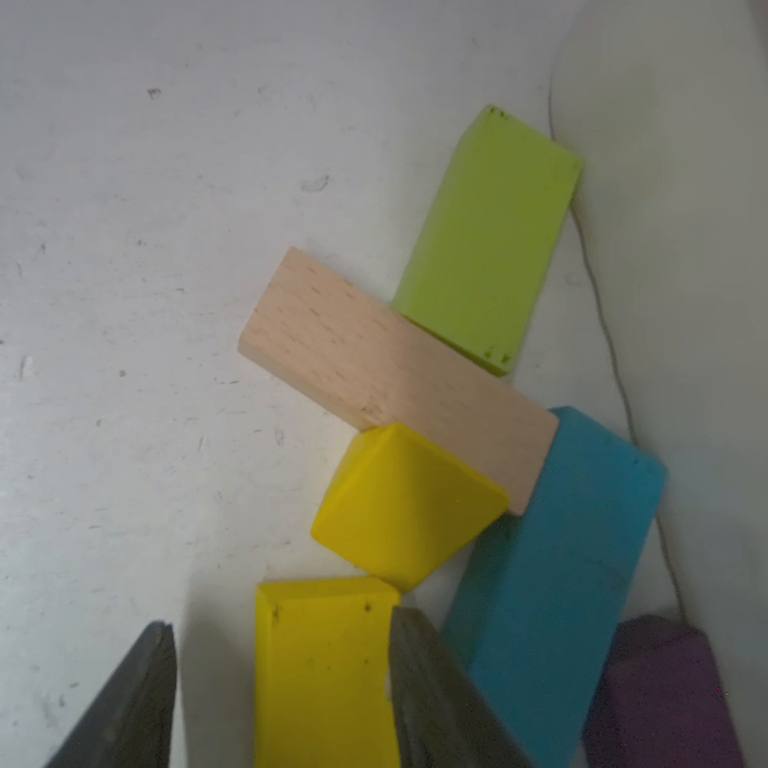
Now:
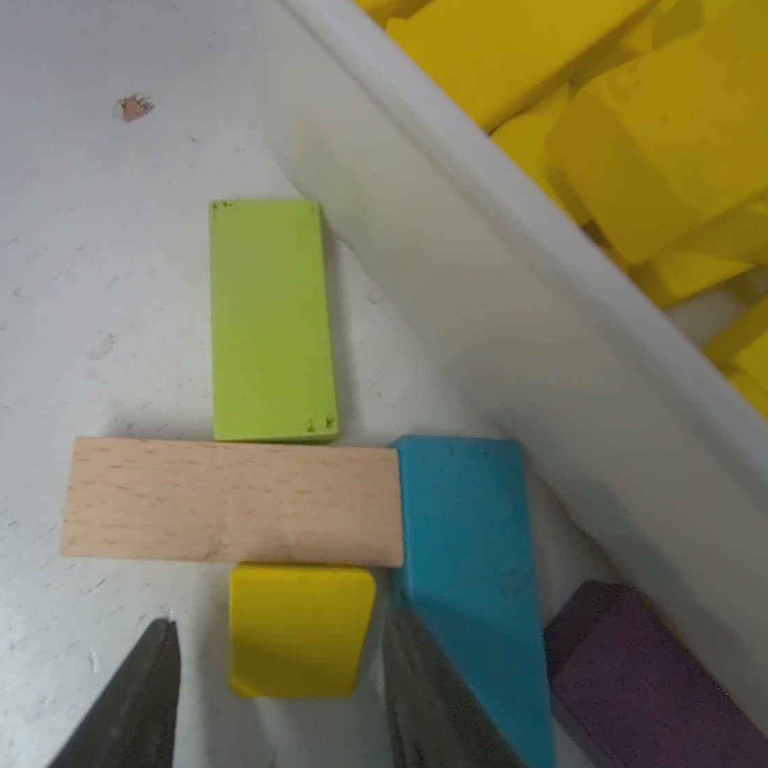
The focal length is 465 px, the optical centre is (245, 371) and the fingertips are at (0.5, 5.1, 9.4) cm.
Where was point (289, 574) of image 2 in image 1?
[445, 456]
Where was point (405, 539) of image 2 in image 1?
[533, 495]
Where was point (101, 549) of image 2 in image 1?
[275, 352]
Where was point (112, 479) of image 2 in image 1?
[308, 299]
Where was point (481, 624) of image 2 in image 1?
[570, 592]
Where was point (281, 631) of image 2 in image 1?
[396, 500]
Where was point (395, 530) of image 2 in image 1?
[528, 483]
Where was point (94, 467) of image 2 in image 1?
[297, 280]
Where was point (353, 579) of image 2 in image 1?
[495, 490]
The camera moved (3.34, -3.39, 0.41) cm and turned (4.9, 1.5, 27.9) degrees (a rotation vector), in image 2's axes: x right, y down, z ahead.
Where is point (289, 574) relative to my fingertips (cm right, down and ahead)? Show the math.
In image 1: (445, 456)
Lens distortion: small
With the camera's turn undone = (445, 456) rotated by (-4.9, -1.5, -27.9) degrees = (459, 394)
Parallax in y = 394 - 574 = -180 px
Pixels from centre = 394 - 371 = 23 px
Depth = (focal length × move down - pixels from centre × move ahead) / parallax = (465 × (-3.39) - 23 × 0.41) / (-180) = (-1576.35 - 9.43) / (-180) = -1585.78 / (-180) = 8.8 cm
Right of the camera ≈ 0.8 cm
Down from the camera ≈ 3.6 cm
From the fingertips = (right, down, depth) - fingertips = (0.8, 3.6, 8.8) - (0.5, 5.1, 9.4) = (0.3, -1.5, -0.6) cm
Would closing now pinch that exact spot? maybe
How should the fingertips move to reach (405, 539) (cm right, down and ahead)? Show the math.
In image 1: (533, 495)
Lens distortion: small
With the camera's turn undone = (533, 495) rotated by (-4.9, -1.5, -27.9) degrees = (554, 387)
Parallax in y = 387 - 539 = -152 px
Pixels from centre = 387 - 371 = 16 px
Depth = (focal length × move down - pixels from centre × move ahead) / parallax = (465 × (-3.39) - 16 × 0.41) / (-152) = (-1576.35 - 6.56) / (-152) = -1582.91 / (-152) = 10.4 cm
Right of the camera ≈ 3.6 cm
Down from the camera ≈ 3.5 cm
From the fingertips = (right, down, depth) - fingertips = (3.6, 3.5, 10.4) - (0.5, 5.1, 9.4) = (3.1, -1.6, 1.0) cm
Would closing now pinch that exact spot? no
